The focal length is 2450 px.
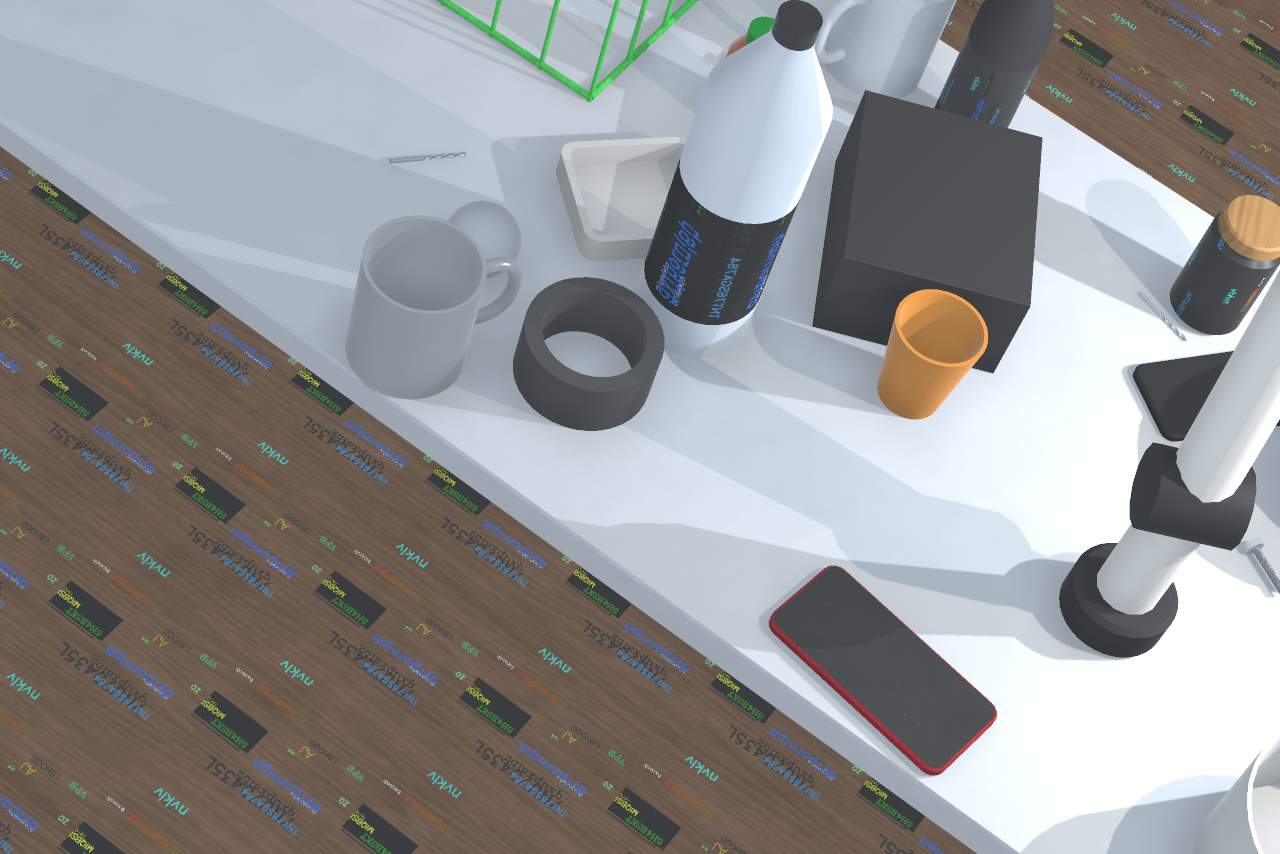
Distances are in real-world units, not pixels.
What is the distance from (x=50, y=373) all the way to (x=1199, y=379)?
1191 millimetres

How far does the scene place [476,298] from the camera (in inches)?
65.45

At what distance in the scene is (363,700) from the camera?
234.4 centimetres

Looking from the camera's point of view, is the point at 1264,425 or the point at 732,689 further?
the point at 732,689

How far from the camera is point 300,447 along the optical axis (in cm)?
249.6

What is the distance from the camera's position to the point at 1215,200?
9.797ft

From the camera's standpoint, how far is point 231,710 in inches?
90.89

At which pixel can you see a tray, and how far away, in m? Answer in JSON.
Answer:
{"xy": [617, 193], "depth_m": 1.870}

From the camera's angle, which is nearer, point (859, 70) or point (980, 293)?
point (980, 293)

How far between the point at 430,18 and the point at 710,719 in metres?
0.810

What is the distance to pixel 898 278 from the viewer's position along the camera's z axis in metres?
1.781

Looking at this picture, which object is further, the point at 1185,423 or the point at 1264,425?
the point at 1185,423

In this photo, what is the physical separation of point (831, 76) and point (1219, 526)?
1.882ft

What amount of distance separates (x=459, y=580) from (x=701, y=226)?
2.757 ft

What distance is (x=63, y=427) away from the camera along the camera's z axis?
96.42 inches

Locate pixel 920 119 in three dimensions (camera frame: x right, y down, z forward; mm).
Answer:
(214, -235, 1869)

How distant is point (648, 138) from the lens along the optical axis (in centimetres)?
188.2

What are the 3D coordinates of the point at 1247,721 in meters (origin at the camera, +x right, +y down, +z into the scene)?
(0.426, 0.206, 1.716)
